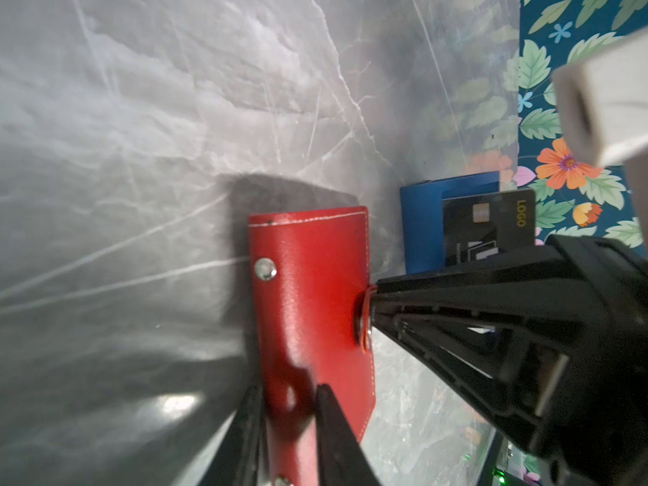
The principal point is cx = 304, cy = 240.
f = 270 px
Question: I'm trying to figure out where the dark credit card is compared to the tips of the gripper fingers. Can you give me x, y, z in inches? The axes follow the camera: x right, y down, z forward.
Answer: (4.9, -2.5, 3.1)

